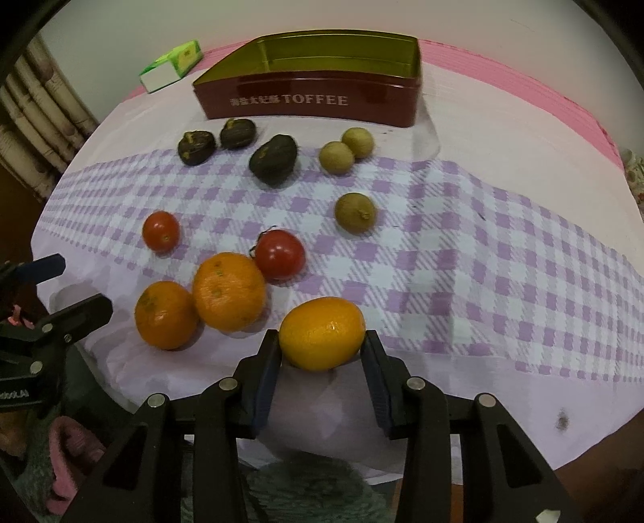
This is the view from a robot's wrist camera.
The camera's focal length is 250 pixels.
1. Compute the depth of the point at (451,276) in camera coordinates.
Its depth is about 12.2cm.
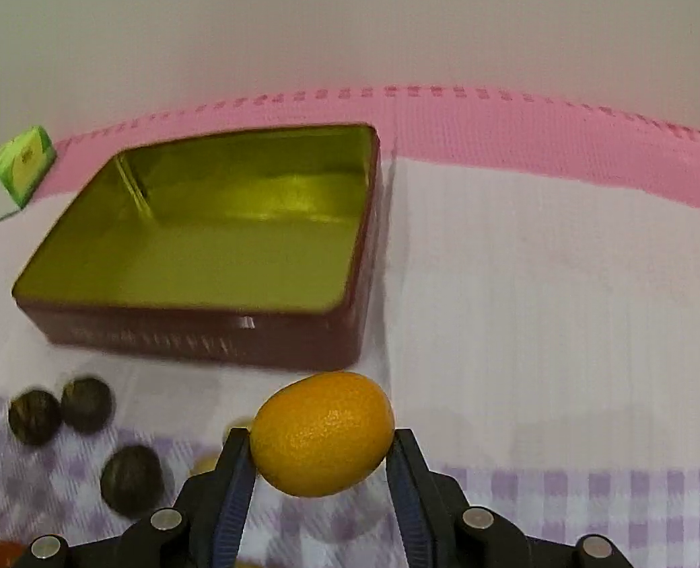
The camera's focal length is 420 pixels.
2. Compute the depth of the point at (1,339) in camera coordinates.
Its depth is about 25.1cm.
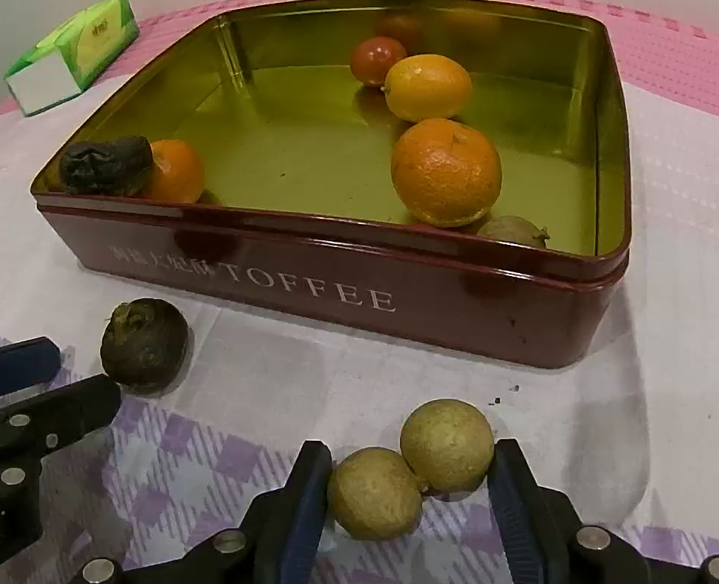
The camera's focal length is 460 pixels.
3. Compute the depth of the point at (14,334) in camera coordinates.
Its depth is about 18.4cm.
